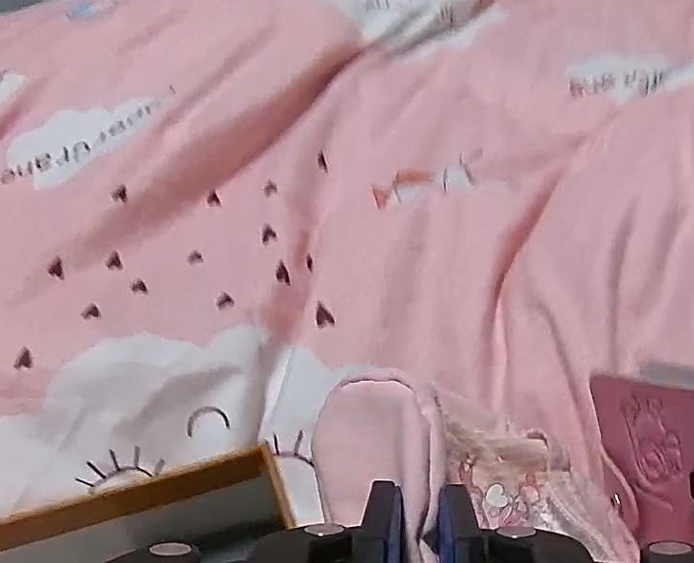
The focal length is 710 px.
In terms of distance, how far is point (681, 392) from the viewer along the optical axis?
20.6 cm

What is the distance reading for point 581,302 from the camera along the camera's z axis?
348 mm

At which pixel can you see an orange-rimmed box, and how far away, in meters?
(21,534), 0.210 meters

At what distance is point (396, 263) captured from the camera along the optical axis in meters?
0.411

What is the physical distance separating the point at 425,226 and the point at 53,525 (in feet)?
0.923

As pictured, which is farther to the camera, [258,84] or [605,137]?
[258,84]

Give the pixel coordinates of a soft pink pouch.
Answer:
(378, 446)

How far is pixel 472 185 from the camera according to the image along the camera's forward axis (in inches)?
17.70

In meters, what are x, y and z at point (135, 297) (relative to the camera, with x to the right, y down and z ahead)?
(-0.126, 0.008, 0.409)

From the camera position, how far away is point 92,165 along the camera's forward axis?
0.536 metres

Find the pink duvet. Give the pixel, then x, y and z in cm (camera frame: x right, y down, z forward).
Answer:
(420, 153), at (5.5, -9.8, 53.5)

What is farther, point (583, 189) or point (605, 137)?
point (605, 137)

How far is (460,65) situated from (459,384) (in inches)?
16.27

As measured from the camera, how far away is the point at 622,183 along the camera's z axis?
0.388 meters

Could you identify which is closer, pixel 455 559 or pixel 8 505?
pixel 455 559

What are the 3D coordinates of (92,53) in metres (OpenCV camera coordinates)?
(-0.261, -0.233, 0.666)

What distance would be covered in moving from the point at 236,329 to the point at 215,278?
58 mm

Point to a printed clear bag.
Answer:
(515,485)

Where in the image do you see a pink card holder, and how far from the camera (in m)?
[666, 457], 0.213 m

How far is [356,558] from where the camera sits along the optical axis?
105 mm

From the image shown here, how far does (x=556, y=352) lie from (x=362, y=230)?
0.150 meters

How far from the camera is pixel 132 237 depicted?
0.464m
